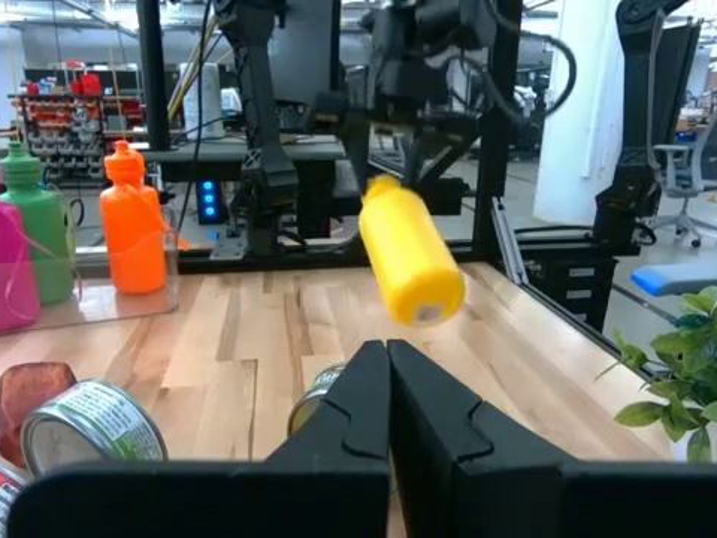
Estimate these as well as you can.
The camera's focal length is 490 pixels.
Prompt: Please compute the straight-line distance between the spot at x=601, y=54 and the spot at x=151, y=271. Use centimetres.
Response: Around 347.8 centimetres

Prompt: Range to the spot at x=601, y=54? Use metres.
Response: Around 3.192 metres

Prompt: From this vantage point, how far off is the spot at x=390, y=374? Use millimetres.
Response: Around 87 millimetres

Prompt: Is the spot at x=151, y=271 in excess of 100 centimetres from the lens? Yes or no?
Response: No

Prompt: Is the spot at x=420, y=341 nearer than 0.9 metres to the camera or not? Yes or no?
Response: Yes

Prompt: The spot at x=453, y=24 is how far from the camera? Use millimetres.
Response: Around 486 millimetres

